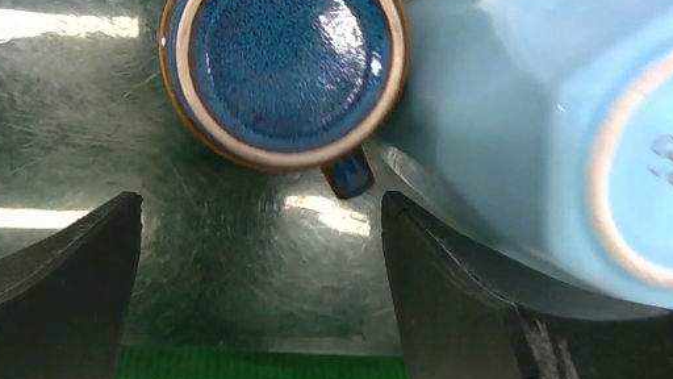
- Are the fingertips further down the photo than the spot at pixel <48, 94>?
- yes
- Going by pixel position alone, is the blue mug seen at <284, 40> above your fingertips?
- yes
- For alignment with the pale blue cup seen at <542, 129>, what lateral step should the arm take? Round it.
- right: 0.05 m
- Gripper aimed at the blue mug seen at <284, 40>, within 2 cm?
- no
